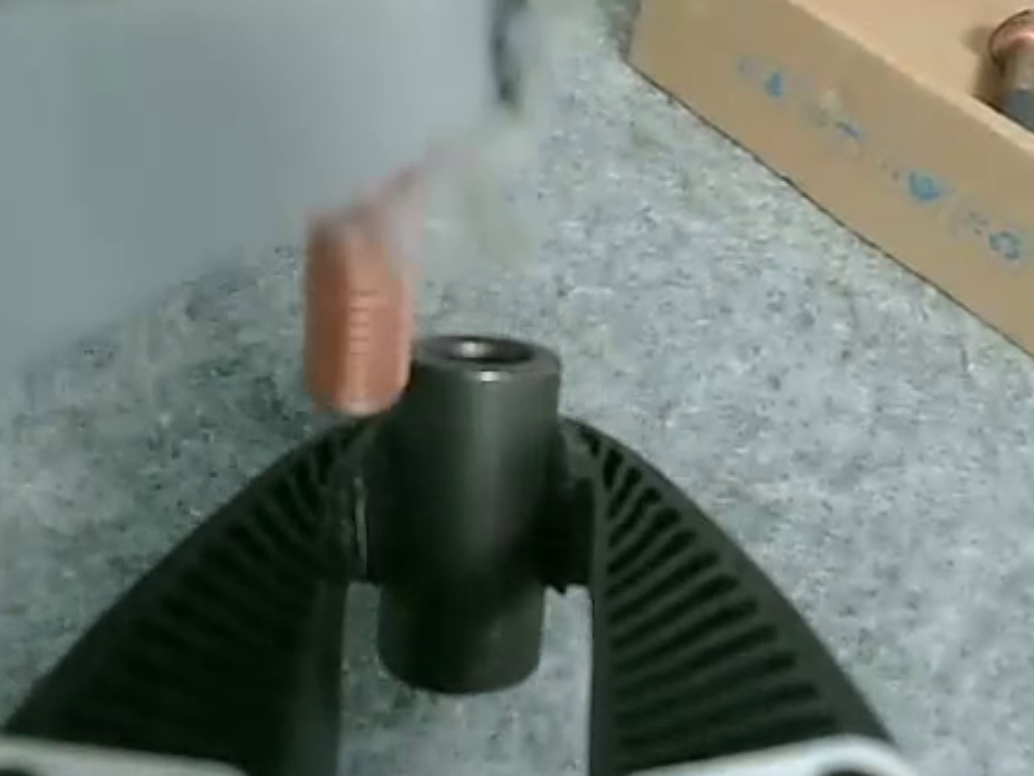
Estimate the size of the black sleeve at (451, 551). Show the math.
Actual span: about 3.8 cm
Opposite edges: (427, 687), (491, 338)
Apparent span = sqrt((491 - 427)^2 + (687 - 338)^2) = 355 px
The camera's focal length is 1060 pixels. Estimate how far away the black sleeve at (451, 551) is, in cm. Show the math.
Distance from the camera = focal length * actual span / apparent span = 1060 * 3.8 / 355 = 11.3 cm
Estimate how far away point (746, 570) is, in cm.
9.8
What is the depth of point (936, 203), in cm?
25.2
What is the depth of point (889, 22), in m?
0.33
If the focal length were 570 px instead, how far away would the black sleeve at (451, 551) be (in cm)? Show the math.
Distance from the camera = focal length * actual span / apparent span = 570 * 3.8 / 355 = 6.1 cm
